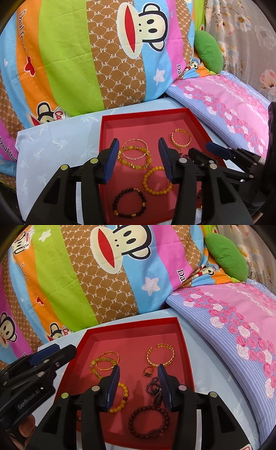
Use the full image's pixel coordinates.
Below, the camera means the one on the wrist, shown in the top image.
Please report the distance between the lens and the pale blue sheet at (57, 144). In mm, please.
About 229 mm from the camera.
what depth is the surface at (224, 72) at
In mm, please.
The surface at (224, 72) sits about 636 mm away.
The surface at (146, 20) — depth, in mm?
I'd say 239 mm.
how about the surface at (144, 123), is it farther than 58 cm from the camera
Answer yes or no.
no
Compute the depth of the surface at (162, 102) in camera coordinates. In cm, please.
Roughly 37.7 cm.
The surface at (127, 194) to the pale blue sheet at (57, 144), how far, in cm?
My estimate is 23.2 cm.
